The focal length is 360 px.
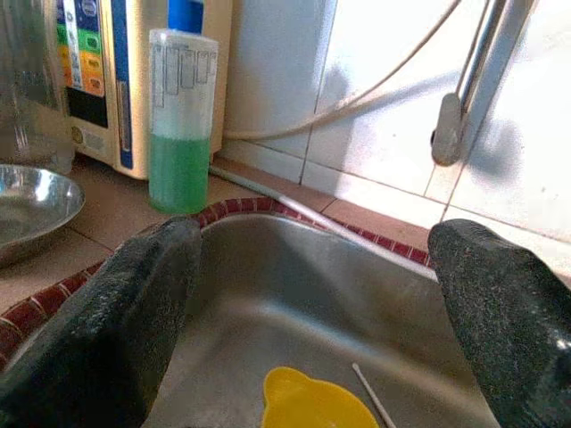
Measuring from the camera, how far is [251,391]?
0.366 metres

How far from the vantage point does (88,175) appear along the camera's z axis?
0.406 meters

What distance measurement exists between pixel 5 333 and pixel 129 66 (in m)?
0.238

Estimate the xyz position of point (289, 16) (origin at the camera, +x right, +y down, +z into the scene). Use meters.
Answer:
(0.006, -0.236, 0.432)

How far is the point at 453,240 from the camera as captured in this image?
0.289ft

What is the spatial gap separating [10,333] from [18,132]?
0.756 ft

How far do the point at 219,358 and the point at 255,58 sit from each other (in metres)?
0.371

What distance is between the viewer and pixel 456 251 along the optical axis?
0.087 meters

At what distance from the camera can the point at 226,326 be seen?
0.428 metres

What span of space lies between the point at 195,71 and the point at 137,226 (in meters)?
0.152

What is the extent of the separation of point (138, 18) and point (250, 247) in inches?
10.08

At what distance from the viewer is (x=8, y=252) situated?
0.249 metres

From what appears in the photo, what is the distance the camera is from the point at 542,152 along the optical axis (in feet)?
1.192

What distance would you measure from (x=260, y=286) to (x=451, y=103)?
0.959 ft

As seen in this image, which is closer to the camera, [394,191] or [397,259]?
[397,259]

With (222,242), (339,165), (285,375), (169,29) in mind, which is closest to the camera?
(169,29)

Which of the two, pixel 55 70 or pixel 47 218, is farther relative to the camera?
pixel 55 70

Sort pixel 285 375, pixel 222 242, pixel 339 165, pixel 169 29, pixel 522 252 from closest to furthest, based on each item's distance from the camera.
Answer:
pixel 522 252, pixel 169 29, pixel 285 375, pixel 222 242, pixel 339 165

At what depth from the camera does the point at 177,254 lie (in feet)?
0.261

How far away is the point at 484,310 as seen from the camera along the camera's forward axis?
0.247 feet

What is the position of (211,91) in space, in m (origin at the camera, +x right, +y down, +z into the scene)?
(-0.068, -0.110, 0.328)

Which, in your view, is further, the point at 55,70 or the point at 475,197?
the point at 475,197

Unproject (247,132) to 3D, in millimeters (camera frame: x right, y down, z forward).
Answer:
(-52, -110, 503)
